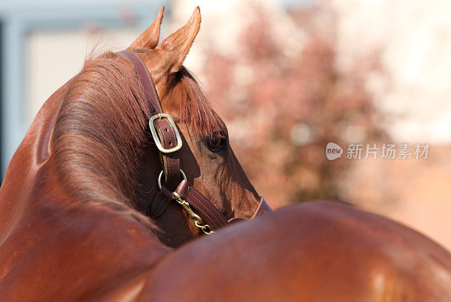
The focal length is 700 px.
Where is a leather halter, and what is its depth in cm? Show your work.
Position in the image: (173, 161)
Edges: (122, 52), (208, 232)
Size in the image = sqrt((208 - 122)^2 + (232 - 52)^2) = 199 px
Actual size ≈ 46.1 cm
Distance = focal length * actual size / size in the image = 700 * 46.1 / 199 = 162.2 cm
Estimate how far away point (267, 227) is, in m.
1.046
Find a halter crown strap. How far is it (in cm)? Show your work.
Position in the image: (159, 123)
Edges: (132, 51), (178, 183)
Size in the image = sqrt((178 - 132)^2 + (183 - 51)^2) = 140 px
Actual size ≈ 31.9 cm
Distance = focal length * actual size / size in the image = 700 * 31.9 / 140 = 159.5 cm
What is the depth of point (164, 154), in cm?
158.5
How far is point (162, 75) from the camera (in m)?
1.685
